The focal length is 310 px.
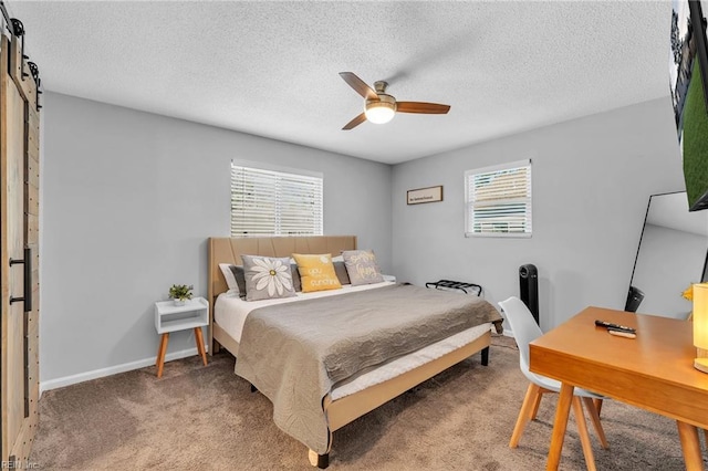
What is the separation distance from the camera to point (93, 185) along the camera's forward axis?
279 centimetres

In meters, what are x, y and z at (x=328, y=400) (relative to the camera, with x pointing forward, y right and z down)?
(1.67, -0.14, 0.89)

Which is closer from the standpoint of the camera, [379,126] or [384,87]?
[384,87]

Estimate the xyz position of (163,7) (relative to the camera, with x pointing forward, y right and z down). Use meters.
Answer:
(1.68, -1.03, -1.24)

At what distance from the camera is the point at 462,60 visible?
218cm

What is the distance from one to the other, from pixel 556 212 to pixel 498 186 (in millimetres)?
766

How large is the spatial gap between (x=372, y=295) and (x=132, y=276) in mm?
2327

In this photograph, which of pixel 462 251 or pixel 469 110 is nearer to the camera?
pixel 469 110

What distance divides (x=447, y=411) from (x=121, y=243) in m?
3.18

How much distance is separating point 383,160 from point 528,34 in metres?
3.28

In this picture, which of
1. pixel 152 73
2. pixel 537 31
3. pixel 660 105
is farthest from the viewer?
pixel 660 105

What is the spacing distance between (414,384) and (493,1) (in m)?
2.39

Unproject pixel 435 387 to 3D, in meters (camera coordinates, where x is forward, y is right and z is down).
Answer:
(2.58, 0.68, 1.26)

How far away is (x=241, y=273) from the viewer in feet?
10.4

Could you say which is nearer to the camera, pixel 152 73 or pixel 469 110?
pixel 152 73

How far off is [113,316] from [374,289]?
8.33ft

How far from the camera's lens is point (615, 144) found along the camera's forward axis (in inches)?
121

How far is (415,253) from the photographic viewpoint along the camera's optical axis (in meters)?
5.00

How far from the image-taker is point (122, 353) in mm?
2916

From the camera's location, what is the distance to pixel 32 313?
1.93 meters

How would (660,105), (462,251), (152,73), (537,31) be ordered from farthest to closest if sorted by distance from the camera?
(462,251), (660,105), (152,73), (537,31)

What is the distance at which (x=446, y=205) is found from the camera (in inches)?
179

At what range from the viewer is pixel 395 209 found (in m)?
5.36
